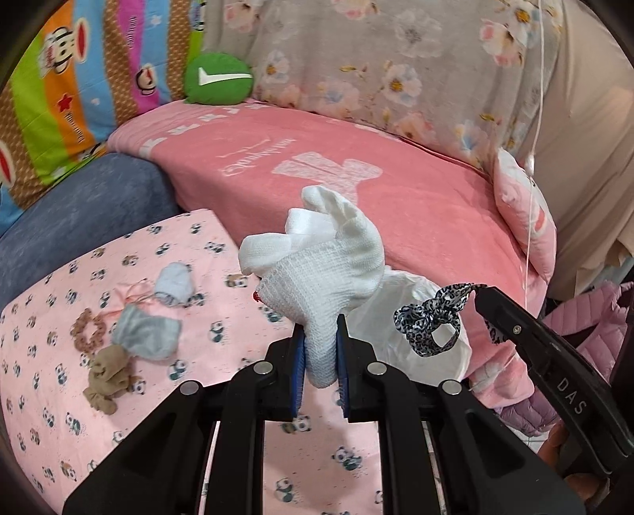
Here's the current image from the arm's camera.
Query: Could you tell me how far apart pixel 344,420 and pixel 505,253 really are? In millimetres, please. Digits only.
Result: 554
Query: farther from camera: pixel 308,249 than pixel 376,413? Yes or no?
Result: Yes.
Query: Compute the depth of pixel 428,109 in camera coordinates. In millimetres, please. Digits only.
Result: 737
